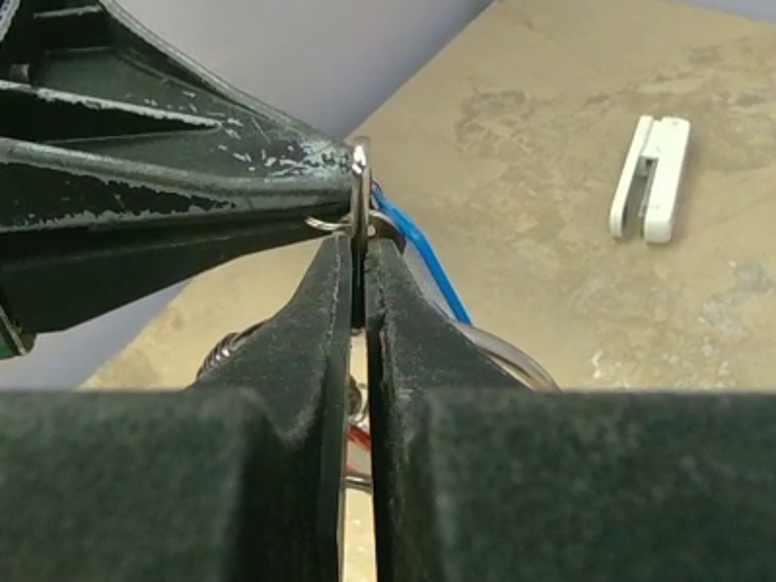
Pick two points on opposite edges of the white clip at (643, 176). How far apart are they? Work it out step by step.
Real size ≈ 3.8 cm
Edge pixels: (623, 173), (680, 183)
Size in pixels = √((680 - 623)² + (183 - 173)²) = 58 px
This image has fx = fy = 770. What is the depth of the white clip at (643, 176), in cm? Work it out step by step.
Depth = focal length · real size / size in pixels = 770 · 3.8 / 58 = 50.4 cm
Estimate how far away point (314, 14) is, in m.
0.658
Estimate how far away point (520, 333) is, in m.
0.503
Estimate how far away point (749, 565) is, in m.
0.030
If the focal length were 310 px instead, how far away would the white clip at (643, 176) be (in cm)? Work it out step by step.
Depth = focal length · real size / size in pixels = 310 · 3.8 / 58 = 20.3 cm
